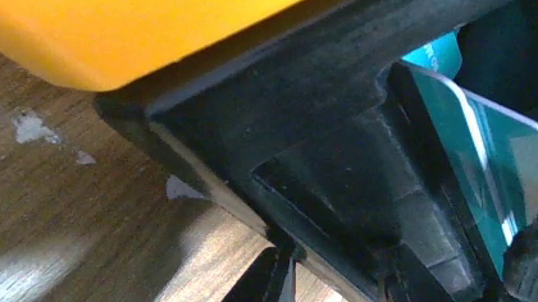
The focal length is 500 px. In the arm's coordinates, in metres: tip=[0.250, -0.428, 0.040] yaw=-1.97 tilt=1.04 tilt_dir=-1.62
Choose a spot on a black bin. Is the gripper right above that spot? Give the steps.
Black bin: pixel (310, 131)
Where the gripper would land: (336, 276)
Gap right in the picture ≈ -0.030 m
Gap up in the picture ≈ 0.036 m
Picture right, in the arm's axes = (cos(yaw), sin(yaw)) = (cos(-1.97), sin(-1.97)) = (-0.389, -0.921)
Picture up, in the arm's axes = (-sin(yaw), cos(yaw)) = (0.921, -0.389)
Move = gap right × picture right + gap up × picture up = -0.030 × (-0.389, -0.921) + 0.036 × (0.921, -0.389) = (0.045, 0.014) m
Goal = tip + move = (0.250, -0.428) + (0.045, 0.014) = (0.295, -0.414) m
Distance to move = √(0.045² + 0.014²) = 0.047 m
Lined up (within 0.02 m)? 0.047 ≥ 0.02, so no
